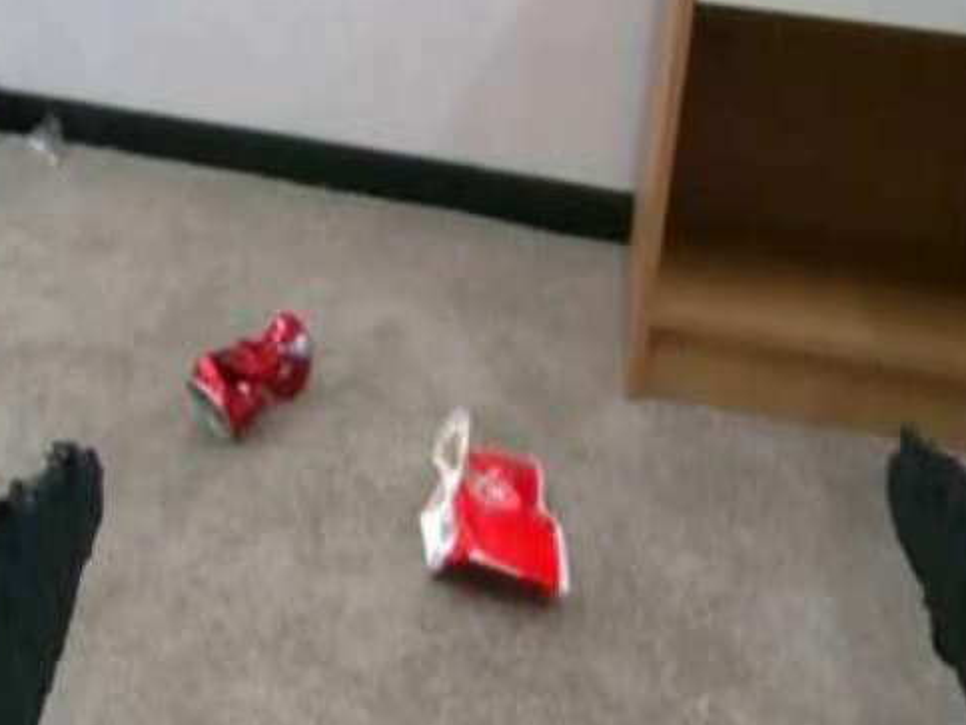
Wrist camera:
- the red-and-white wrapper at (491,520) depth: 69.6cm.
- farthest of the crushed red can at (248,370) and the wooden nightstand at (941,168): The wooden nightstand.
